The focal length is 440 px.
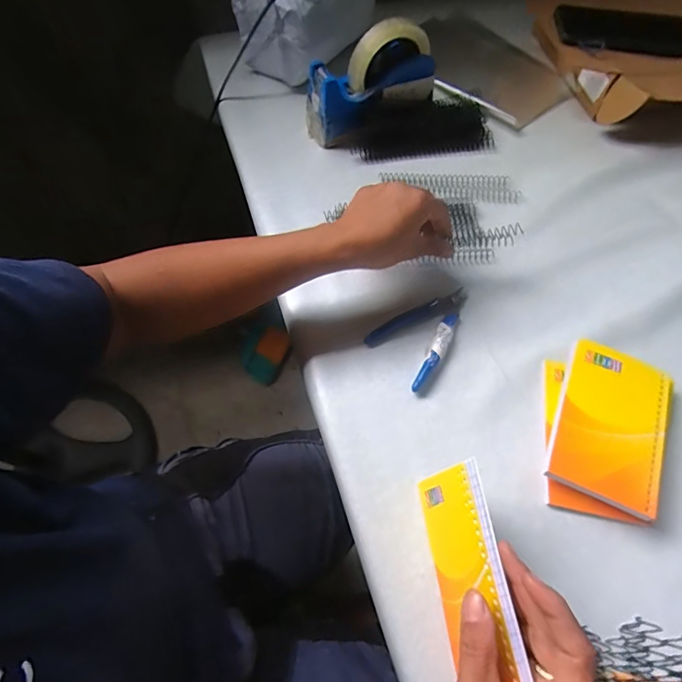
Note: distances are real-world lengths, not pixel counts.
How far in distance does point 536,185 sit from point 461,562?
457 millimetres

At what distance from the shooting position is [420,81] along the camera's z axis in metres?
0.54

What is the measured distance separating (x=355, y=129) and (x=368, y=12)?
0.652 feet

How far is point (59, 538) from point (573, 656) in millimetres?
270

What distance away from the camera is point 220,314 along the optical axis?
381 mm

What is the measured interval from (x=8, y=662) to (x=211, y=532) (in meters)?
0.28

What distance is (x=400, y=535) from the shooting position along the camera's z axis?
14.39 inches

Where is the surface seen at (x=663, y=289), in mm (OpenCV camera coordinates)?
(337, -56, 474)

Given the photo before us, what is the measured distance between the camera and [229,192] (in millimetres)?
1171

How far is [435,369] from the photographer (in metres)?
0.42

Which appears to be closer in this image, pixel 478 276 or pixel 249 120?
pixel 478 276

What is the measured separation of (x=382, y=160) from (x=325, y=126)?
0.08 m

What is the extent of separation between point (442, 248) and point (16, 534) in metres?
0.39

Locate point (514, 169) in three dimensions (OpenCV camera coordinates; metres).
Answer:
(0.225, -0.224, 0.570)

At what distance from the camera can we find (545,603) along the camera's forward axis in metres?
0.26

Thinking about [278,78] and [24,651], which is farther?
[278,78]

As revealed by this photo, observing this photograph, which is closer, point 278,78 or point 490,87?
point 278,78

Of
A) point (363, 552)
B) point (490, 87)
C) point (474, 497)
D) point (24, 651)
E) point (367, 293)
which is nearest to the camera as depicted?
point (24, 651)

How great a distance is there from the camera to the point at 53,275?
28.1cm

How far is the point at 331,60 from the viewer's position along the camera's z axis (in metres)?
0.61

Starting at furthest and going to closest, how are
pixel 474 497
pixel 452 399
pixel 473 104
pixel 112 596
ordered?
pixel 473 104, pixel 452 399, pixel 474 497, pixel 112 596

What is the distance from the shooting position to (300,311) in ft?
1.50

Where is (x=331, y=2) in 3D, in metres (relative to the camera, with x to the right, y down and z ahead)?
(-0.012, -0.444, 0.550)
